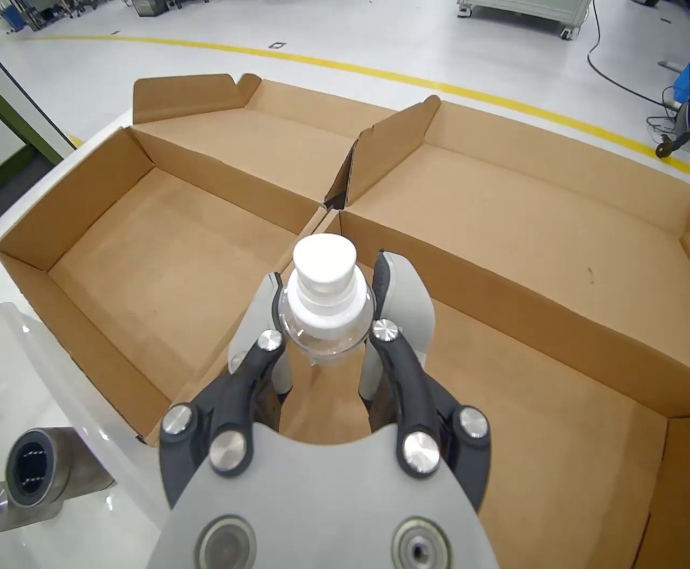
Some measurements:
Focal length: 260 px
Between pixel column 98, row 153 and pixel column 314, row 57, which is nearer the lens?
Pixel column 98, row 153
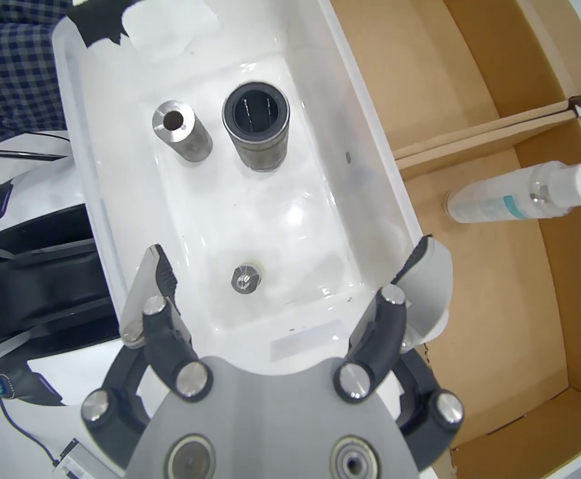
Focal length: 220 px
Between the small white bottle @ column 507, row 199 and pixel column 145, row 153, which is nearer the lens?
The small white bottle @ column 507, row 199
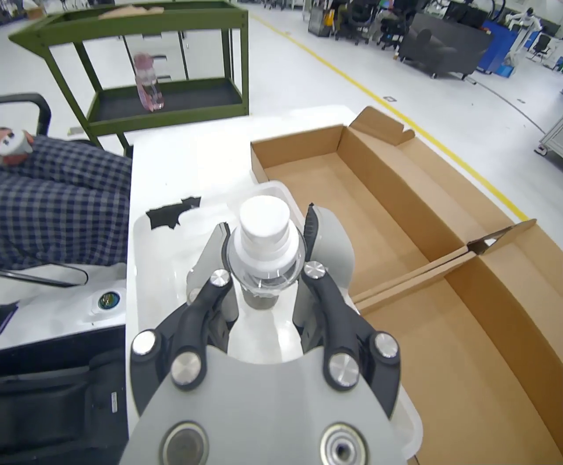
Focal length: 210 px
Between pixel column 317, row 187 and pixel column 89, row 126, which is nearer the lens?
Pixel column 317, row 187
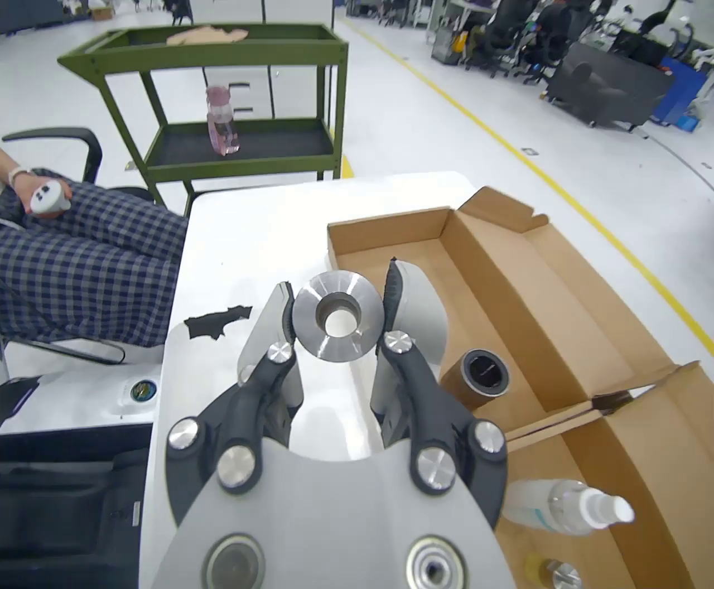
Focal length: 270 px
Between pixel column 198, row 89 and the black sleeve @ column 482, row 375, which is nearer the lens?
The black sleeve @ column 482, row 375
